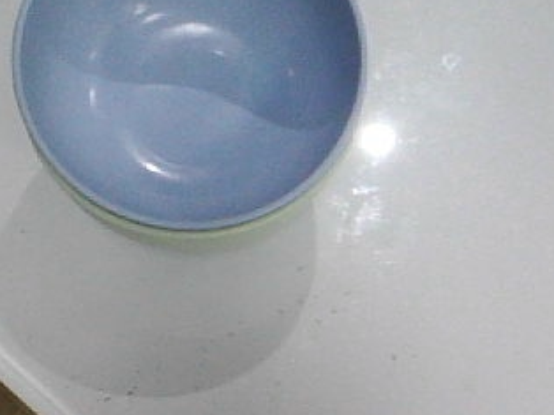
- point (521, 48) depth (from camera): 17.4 inches
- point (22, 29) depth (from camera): 13.1 inches
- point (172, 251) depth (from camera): 15.1 inches
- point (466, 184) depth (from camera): 16.0 inches
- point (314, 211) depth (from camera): 15.6 inches
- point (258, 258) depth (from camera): 15.1 inches
